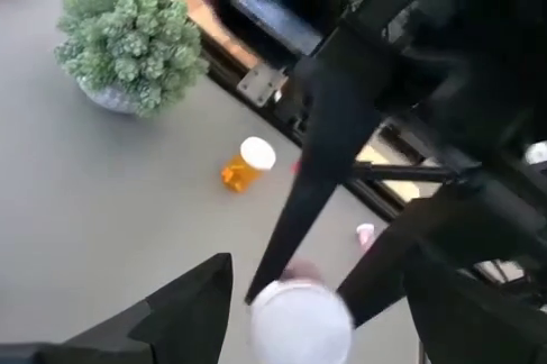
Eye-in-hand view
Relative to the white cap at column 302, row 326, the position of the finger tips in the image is higher.
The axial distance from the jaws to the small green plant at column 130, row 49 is 0.263 m.
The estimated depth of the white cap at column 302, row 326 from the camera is 0.092 m.
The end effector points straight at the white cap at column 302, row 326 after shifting 0.006 m left and 0.005 m down.
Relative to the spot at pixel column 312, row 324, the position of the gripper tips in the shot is higher.
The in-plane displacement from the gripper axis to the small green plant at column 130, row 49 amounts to 0.155 m left and 0.076 m up.
